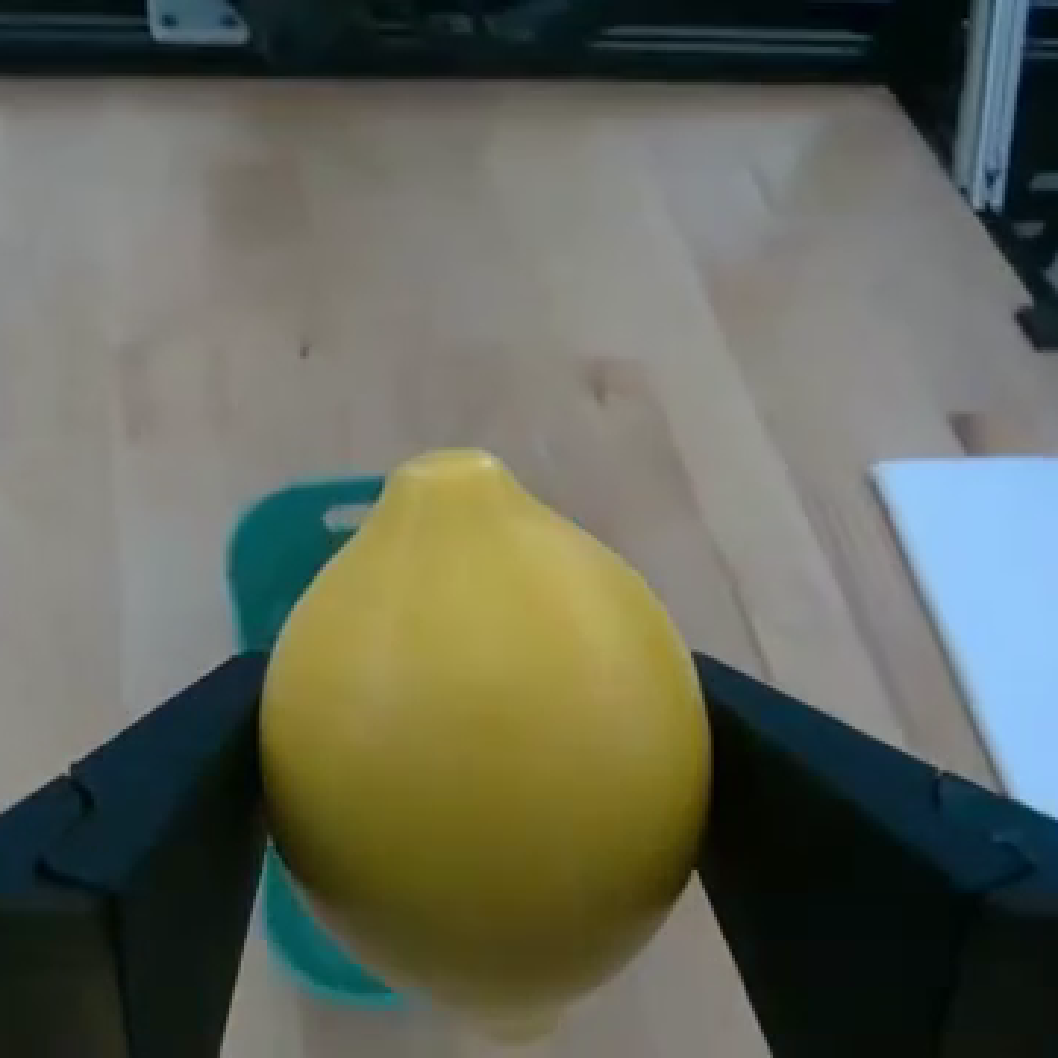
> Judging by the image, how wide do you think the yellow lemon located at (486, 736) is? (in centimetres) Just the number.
4.4
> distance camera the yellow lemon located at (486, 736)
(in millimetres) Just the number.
82
